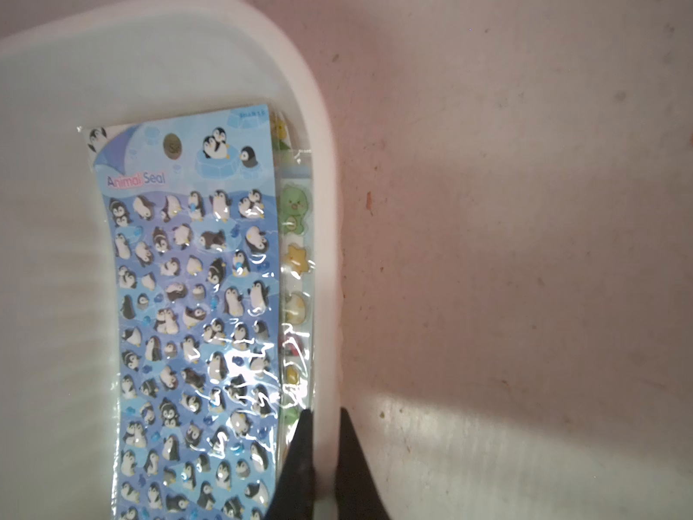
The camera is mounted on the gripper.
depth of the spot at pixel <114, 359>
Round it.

~15 cm

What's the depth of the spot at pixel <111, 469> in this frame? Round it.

~15 cm

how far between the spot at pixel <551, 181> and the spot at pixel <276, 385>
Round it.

~14 cm

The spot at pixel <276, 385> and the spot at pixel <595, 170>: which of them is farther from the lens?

the spot at pixel <276, 385>

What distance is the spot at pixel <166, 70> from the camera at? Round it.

~11 cm

